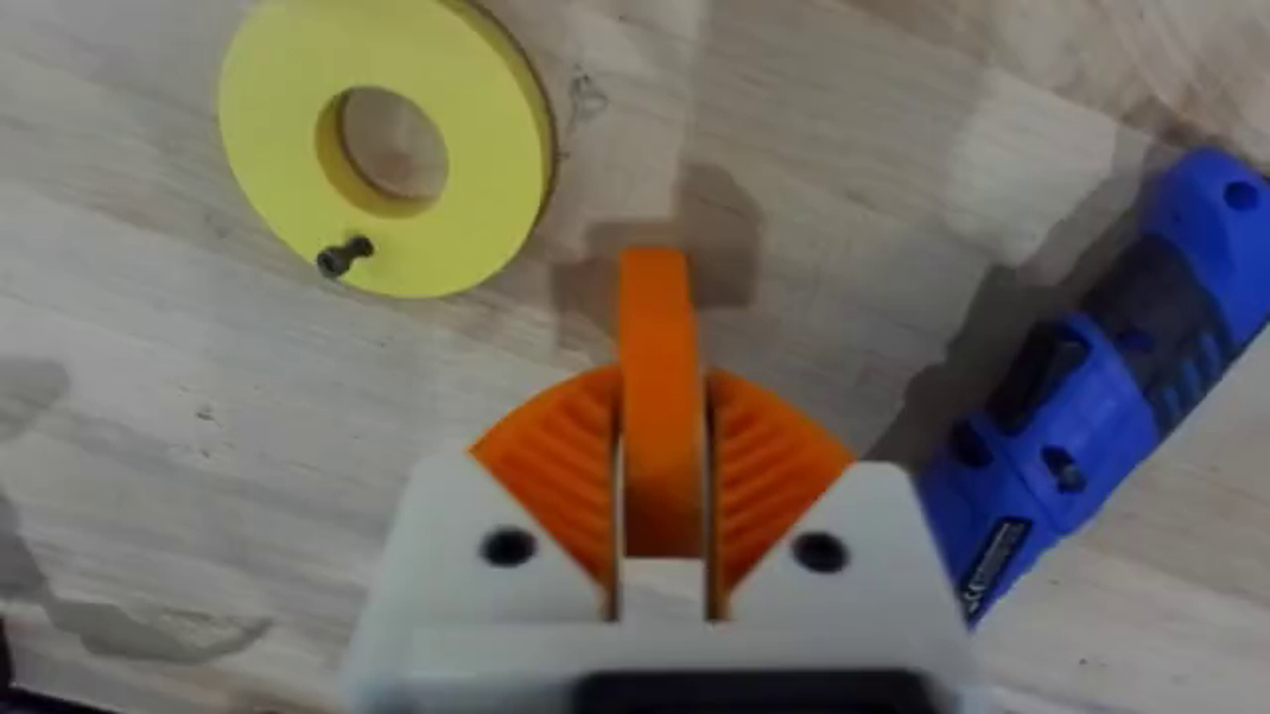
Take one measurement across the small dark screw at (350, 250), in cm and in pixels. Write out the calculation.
True size: about 1.6 cm
Opposite edges: (320, 271), (368, 239)
Apparent size = sqrt((368 - 320)^2 + (271 - 239)^2) = 58 px
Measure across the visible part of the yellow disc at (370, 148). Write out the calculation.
True size: about 9.0 cm
Opposite edges: (227, 148), (552, 148)
Apparent size = 552 - 227 = 325 px
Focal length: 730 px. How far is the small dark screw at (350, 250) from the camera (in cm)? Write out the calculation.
Depth = focal length * true size / apparent size = 730 * 1.6 / 58 = 20.1 cm
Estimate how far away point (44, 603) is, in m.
0.34
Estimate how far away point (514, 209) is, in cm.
20.3
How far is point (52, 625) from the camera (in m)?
0.35
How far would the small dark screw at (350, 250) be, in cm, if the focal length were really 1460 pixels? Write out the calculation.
Depth = focal length * true size / apparent size = 1460 * 1.6 / 58 = 40.3 cm
